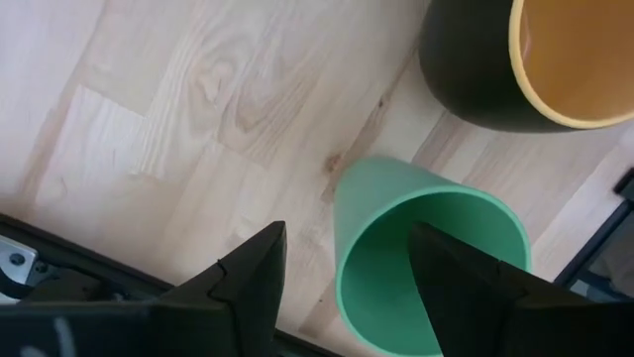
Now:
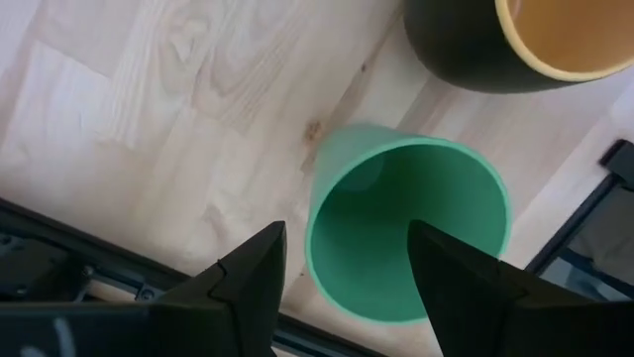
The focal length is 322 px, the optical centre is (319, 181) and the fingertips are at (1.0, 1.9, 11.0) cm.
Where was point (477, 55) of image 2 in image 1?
[490, 97]
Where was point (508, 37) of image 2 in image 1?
[518, 83]
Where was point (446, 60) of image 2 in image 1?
[460, 101]
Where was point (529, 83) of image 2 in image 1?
[537, 126]
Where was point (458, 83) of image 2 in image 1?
[470, 120]
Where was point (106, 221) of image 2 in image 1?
[134, 249]
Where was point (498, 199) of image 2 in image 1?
[513, 229]
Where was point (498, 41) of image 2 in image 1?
[509, 86]
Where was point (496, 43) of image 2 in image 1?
[508, 85]
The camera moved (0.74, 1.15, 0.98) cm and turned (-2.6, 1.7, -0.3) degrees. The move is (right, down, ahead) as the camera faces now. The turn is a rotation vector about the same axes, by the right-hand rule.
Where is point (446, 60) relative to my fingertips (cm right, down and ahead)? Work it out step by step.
Same point in image 1: (460, 101)
Lens distortion: small
Corrected for the turn = (460, 101) rotated by (2.6, -1.7, 0.3) degrees = (451, 87)
Disparity in y = 87 - 60 = 27 px
Pixels from centre = 87 - 181 = -94 px
Depth = (focal length * move down - pixels from centre * move ahead) / disparity = (322 * 1.15 - (-94) * 0.98) / 27 = (370.3 - (-92.12)) / 27 = 462.42 / 27 = 17.1 cm
Right of the camera = (x - centre x) * depth / focal length = (446 - 319) * 17.1 / 322 = 6.7 cm
Down from the camera = (y - centre y) * depth / focal length = (60 - 181) * 17.1 / 322 = -6.4 cm
Offset = (right, down, depth) - fingertips = (6.7, -6.4, 17.1) - (1.0, 1.9, 11.0) = (5.7, -8.3, 6.1) cm
Between the fingers? no
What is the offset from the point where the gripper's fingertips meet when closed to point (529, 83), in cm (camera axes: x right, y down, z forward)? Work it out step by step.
Same point in image 1: (537, 126)
Lens distortion: small
Corrected for the turn = (537, 126) rotated by (2.6, -1.7, 0.3) degrees = (525, 113)
Disparity in y = 113 - 83 = 30 px
Pixels from centre = 113 - 181 = -68 px
Depth = (focal length * move down - pixels from centre * move ahead) / disparity = (322 * 1.15 - (-68) * 0.98) / 30 = (370.3 - (-66.64)) / 30 = 436.94 / 30 = 14.6 cm
Right of the camera = (x - centre x) * depth / focal length = (529 - 319) * 14.6 / 322 = 9.5 cm
Down from the camera = (y - centre y) * depth / focal length = (83 - 181) * 14.6 / 322 = -4.4 cm
Offset = (right, down, depth) - fingertips = (9.5, -4.4, 14.6) - (1.0, 1.9, 11.0) = (8.5, -6.3, 3.6) cm
Between the fingers? no
